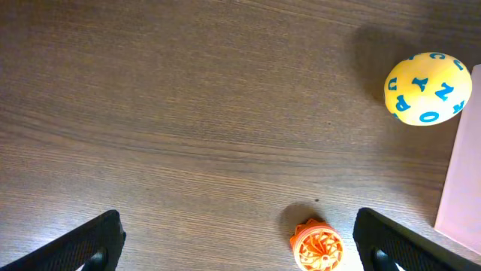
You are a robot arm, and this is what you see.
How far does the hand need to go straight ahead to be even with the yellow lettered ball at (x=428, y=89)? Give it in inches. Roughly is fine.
About 5 in

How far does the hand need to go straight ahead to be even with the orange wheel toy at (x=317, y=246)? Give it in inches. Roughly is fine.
About 4 in

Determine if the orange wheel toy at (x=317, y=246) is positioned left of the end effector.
No

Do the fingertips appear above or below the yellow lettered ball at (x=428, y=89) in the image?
Below

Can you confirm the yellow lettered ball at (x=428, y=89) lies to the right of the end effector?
Yes

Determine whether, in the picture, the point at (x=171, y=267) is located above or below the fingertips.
Below

